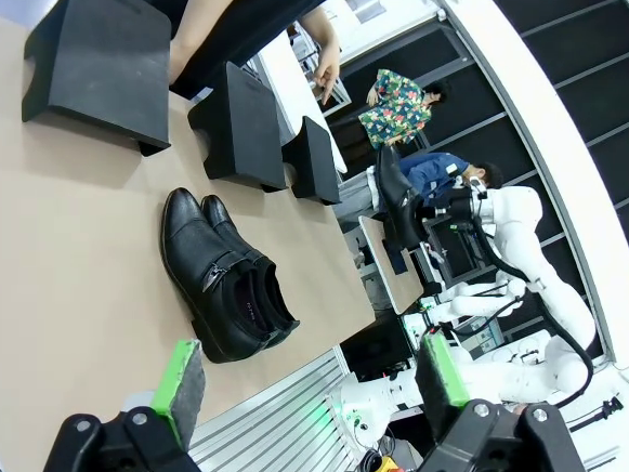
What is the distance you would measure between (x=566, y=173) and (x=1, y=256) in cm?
492.1

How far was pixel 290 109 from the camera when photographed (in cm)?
145.2

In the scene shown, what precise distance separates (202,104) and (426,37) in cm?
505.2

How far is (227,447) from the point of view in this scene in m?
0.642

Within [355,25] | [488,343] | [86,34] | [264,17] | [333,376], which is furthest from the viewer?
[355,25]

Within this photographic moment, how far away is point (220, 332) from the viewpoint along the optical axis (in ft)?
1.640

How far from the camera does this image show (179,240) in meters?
0.529

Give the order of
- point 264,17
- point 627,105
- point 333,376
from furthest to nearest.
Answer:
1. point 627,105
2. point 333,376
3. point 264,17

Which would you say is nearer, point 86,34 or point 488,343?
point 86,34

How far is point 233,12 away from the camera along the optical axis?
760mm

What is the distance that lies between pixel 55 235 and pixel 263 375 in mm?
390

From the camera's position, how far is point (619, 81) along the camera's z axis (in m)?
3.481

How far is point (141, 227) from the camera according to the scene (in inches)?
20.05

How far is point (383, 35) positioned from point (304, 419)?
5.164m

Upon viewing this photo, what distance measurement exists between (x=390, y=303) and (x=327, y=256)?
3.994 feet

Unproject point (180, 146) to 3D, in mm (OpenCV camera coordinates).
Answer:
(-246, -164, 681)

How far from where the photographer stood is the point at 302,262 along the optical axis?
95.1cm

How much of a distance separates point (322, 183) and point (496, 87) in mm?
4400

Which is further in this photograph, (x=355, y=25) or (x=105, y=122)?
(x=355, y=25)

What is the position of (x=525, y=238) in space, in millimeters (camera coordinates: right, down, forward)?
(486, 6, 815)

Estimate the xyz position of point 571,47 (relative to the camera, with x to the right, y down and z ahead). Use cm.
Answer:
(320.8, -236.8, 375.9)

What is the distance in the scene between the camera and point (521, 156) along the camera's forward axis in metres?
4.428

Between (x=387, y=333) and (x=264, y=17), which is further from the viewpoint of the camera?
(x=387, y=333)
